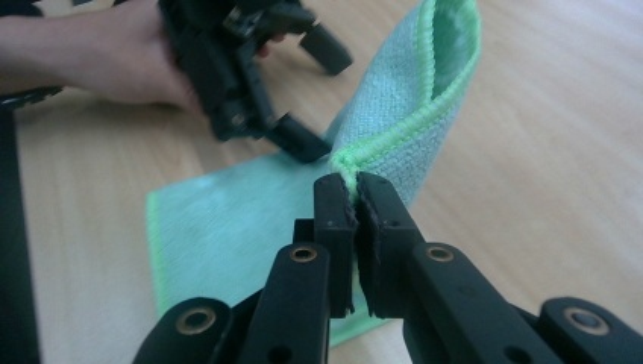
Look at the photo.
(1) depth of the spot at pixel <44, 70>
a. 0.223 metres
b. 0.048 metres
c. 0.134 metres
d. 0.080 metres
Solution: a
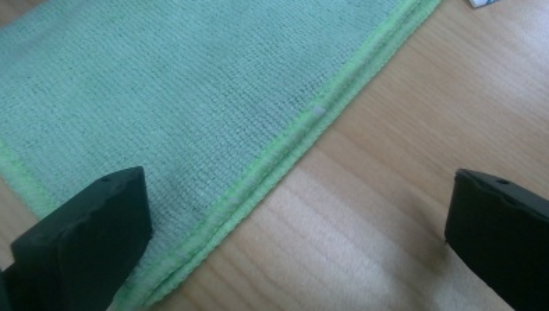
(2) depth of the spot at pixel <357, 260>
a. 0.095 metres
b. 0.417 metres
c. 0.199 metres
d. 0.046 metres
Solution: a
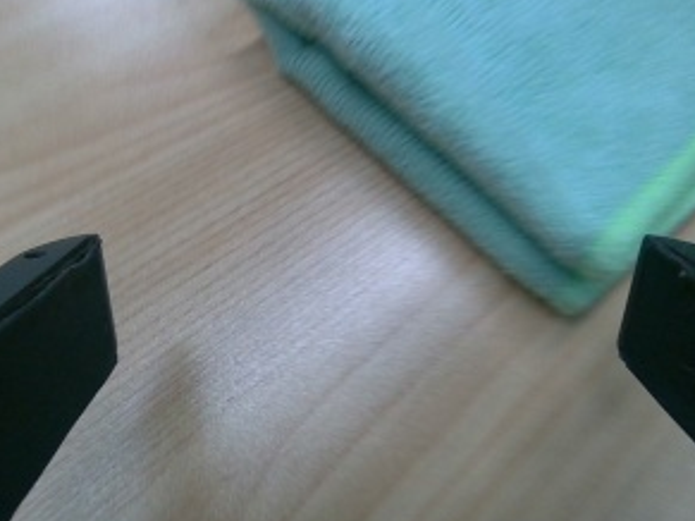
(3) depth of the spot at pixel <390, 70>
a. 0.067 metres
b. 0.035 metres
c. 0.128 metres
Solution: c
